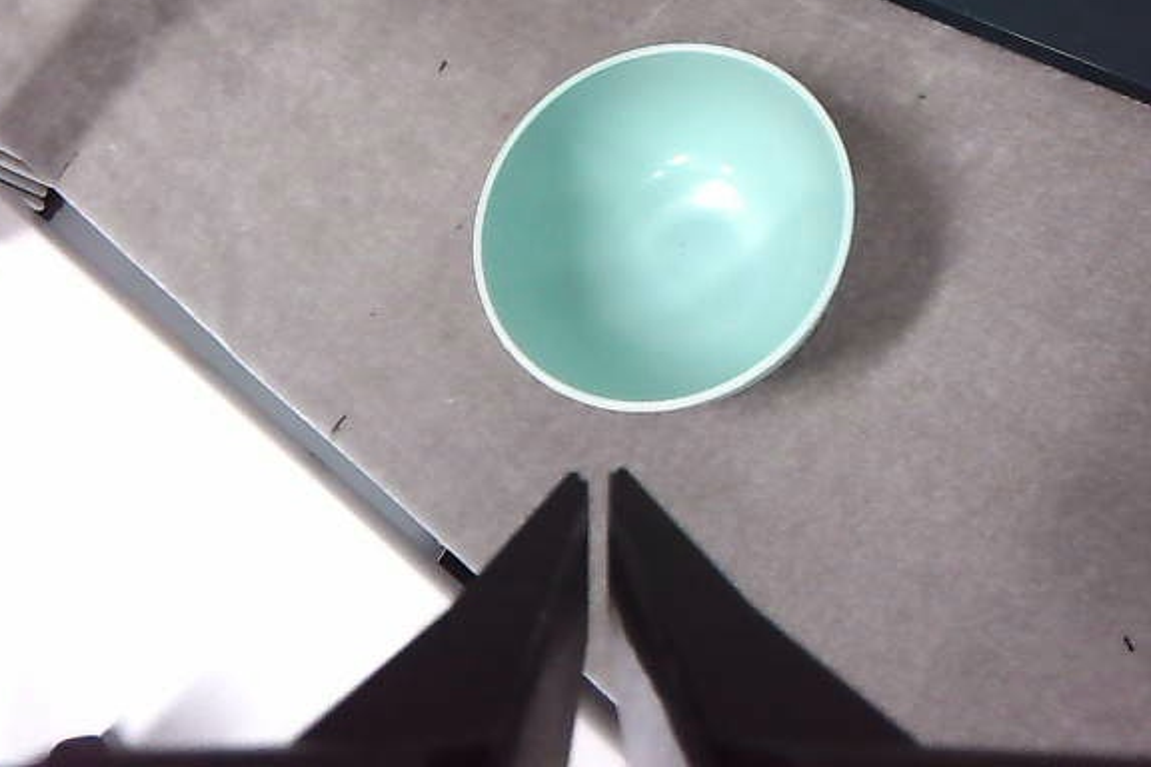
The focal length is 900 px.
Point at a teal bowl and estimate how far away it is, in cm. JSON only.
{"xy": [664, 218], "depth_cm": 33.1}
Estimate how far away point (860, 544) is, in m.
0.279
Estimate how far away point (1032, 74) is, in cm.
30.3
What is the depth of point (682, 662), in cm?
7.6
